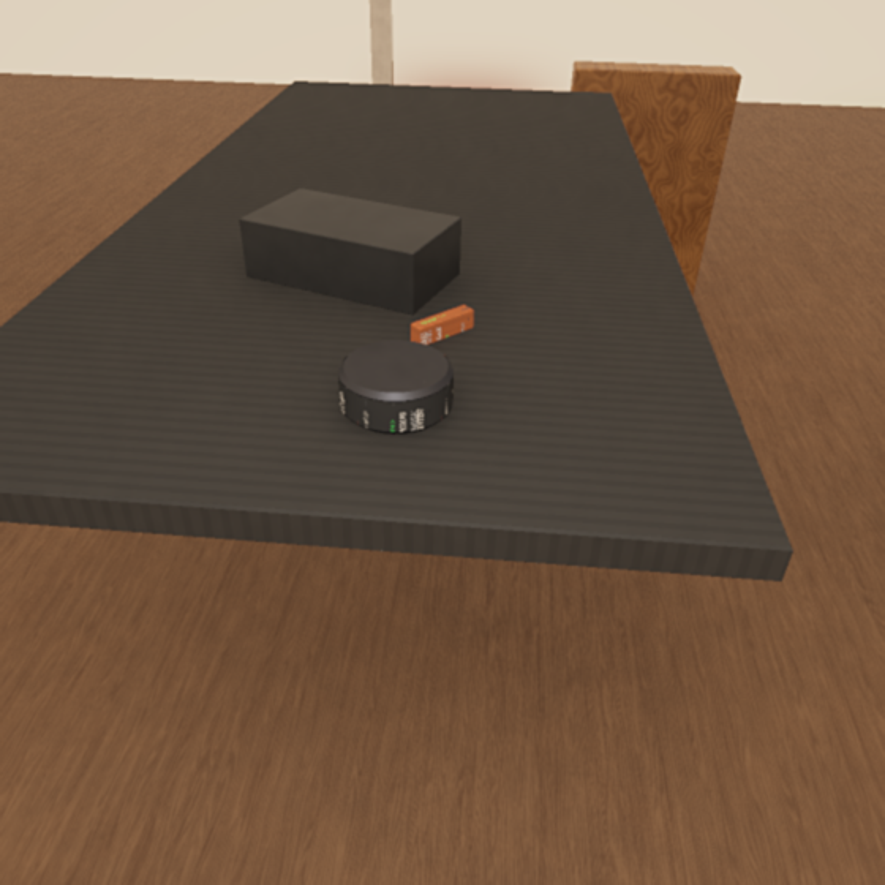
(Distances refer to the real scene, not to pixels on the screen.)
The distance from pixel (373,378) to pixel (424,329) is 11.9 cm.
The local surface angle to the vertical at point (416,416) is 0°.
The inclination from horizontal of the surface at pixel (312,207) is 0°.
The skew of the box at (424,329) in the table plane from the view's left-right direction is 39°.
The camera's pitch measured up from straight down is 54°.
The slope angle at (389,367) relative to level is 0°.
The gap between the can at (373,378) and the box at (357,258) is 10.8 cm.
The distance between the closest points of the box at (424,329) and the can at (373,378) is 4.9 cm.
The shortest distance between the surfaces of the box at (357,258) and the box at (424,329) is 3.9 cm.
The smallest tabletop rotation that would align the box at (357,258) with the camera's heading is 66°.
